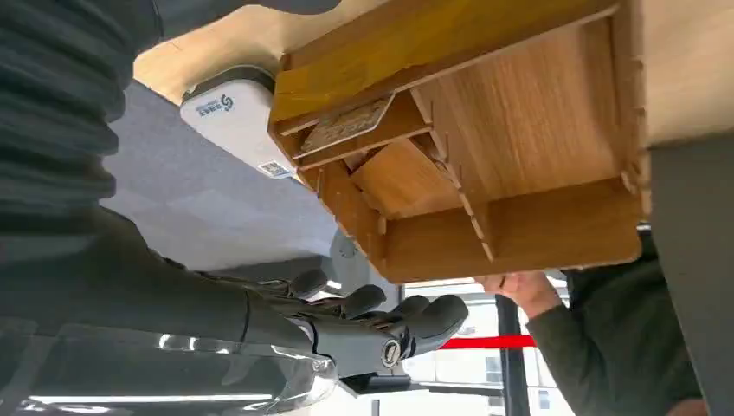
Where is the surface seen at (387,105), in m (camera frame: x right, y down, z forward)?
(0.011, -0.057, 0.204)

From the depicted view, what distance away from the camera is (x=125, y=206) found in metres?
2.37

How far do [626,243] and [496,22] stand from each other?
178mm

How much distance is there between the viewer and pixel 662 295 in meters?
0.74

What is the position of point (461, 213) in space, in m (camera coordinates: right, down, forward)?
(0.083, 0.003, 0.330)

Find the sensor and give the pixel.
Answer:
[233,112]

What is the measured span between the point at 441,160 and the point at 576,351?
0.74 metres

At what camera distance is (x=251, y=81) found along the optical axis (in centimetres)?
27.7

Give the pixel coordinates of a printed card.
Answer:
(344, 127)

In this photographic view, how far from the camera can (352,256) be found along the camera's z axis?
4.813 ft

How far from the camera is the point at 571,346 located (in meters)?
0.79

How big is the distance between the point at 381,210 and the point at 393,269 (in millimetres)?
56

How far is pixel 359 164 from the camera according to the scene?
1.022 ft

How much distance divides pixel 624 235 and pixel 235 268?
12.136 feet

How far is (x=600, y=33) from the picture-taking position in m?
0.20

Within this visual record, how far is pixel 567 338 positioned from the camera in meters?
0.79
